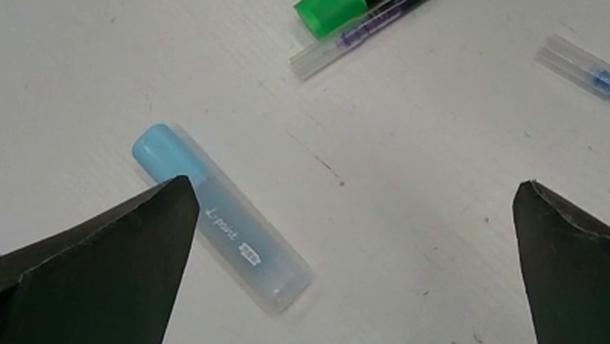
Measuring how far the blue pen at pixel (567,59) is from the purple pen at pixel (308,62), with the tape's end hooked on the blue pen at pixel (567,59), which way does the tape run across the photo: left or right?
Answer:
left
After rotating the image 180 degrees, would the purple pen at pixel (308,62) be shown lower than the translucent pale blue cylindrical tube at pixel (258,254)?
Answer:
yes
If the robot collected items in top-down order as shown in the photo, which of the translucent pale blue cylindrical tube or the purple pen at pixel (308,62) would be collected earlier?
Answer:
the purple pen
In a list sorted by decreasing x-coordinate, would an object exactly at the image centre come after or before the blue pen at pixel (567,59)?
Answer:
after
